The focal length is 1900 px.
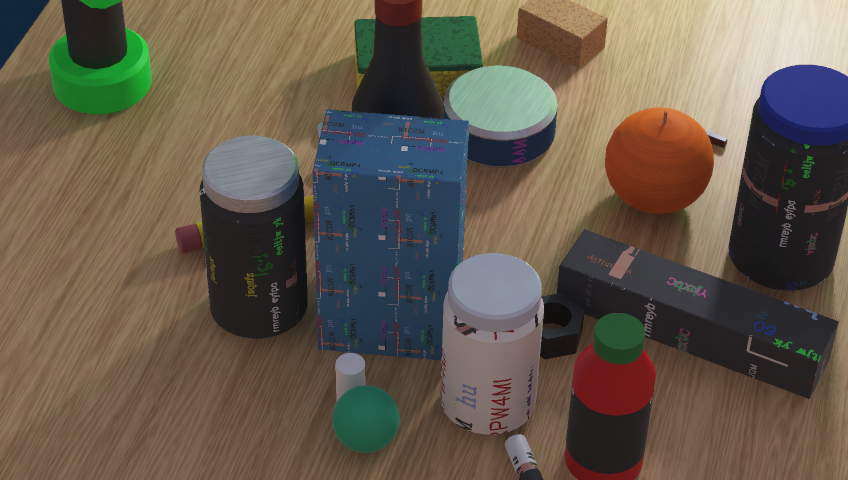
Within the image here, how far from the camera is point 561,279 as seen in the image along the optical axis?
4.250 ft

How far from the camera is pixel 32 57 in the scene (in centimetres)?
149.9

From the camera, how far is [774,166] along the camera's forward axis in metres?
1.251

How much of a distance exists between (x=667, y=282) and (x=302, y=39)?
0.404 meters

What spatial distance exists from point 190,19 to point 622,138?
1.293ft

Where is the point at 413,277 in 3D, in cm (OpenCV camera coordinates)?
(-0.7, 2.4, 122.1)

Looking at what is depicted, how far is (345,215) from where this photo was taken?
3.903 feet

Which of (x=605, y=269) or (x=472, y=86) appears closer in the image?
(x=605, y=269)

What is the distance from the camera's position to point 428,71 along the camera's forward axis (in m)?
1.231

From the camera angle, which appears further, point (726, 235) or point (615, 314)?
point (726, 235)

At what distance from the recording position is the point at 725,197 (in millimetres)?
1395

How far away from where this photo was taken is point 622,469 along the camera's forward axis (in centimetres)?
118.7

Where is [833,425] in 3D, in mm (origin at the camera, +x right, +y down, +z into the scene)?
(266, 121, 1239)

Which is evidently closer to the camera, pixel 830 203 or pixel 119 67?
pixel 830 203

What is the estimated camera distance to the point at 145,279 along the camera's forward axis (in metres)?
1.324

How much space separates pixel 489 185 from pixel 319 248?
225mm

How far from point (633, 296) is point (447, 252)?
0.146m
